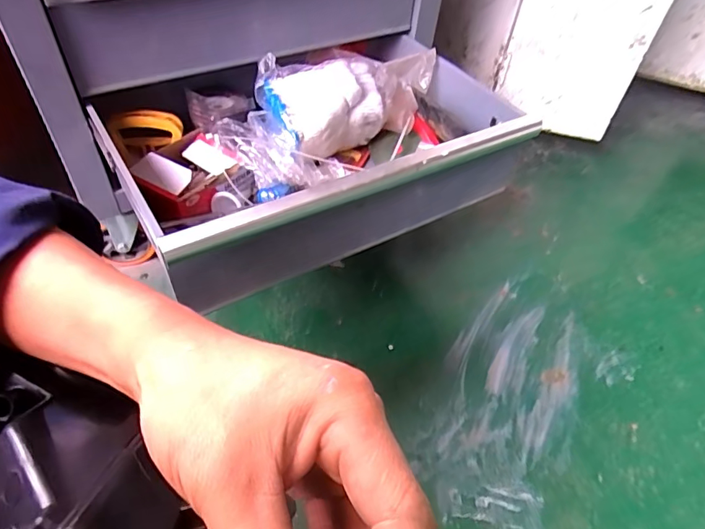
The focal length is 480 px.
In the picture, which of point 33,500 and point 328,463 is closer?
point 328,463

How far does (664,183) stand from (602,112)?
0.298 metres

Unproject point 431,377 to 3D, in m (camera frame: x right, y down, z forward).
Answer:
(0.141, 0.203, 0.841)

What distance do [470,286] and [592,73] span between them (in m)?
0.574

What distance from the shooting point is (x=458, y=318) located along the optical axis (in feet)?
3.039

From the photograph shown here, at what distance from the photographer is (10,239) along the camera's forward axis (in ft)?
0.709

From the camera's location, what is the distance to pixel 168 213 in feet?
2.277

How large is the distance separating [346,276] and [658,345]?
619 mm

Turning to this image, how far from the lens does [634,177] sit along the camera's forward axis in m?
1.303

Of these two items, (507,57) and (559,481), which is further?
(507,57)

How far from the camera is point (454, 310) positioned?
36.97 inches

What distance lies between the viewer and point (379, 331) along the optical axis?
89.7 cm

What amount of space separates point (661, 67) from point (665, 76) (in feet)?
0.108

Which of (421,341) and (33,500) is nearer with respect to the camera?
(33,500)

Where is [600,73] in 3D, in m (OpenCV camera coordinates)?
(0.556, -0.428, 1.096)

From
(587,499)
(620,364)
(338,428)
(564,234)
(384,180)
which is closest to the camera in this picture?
(338,428)

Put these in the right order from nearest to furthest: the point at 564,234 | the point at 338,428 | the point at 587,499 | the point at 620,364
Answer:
the point at 338,428 < the point at 587,499 < the point at 620,364 < the point at 564,234

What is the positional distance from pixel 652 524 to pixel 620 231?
677 mm

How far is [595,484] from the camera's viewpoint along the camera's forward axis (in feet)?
2.393

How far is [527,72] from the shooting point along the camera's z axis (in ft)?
3.762

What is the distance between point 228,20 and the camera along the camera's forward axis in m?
0.731

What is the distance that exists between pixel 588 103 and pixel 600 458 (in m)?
0.818

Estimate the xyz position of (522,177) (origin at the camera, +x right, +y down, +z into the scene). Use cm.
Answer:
(43.7, -22.1, 123.8)
